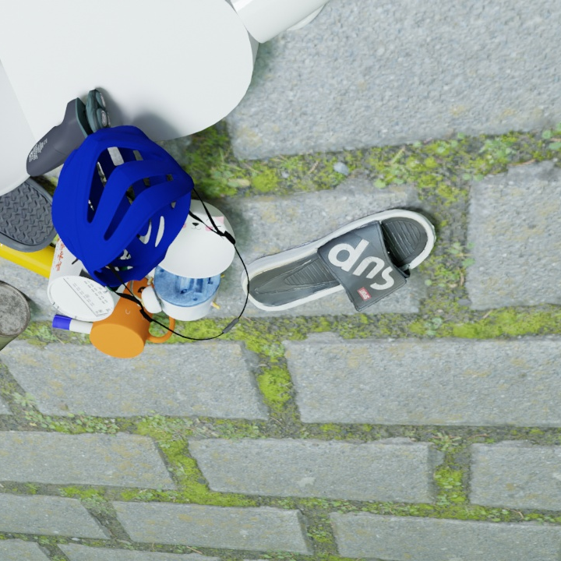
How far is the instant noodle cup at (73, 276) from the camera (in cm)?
92.7
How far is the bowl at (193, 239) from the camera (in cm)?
90.1
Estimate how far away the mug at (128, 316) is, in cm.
101.7
